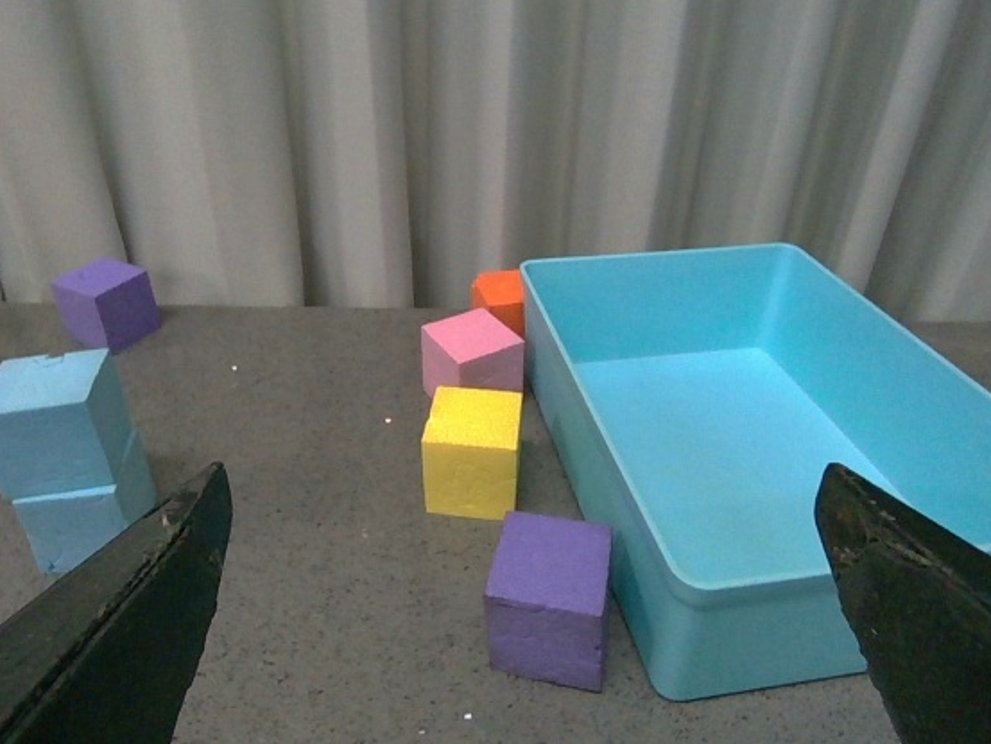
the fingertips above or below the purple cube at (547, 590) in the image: above
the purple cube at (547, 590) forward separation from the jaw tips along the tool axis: 16 centimetres
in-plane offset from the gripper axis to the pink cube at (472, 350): right 1 centimetre, down 21 centimetres
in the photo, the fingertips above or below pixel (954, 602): above
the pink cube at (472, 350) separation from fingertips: 42 centimetres
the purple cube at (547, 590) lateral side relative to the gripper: right
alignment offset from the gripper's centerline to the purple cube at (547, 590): right 4 centimetres, down 21 centimetres
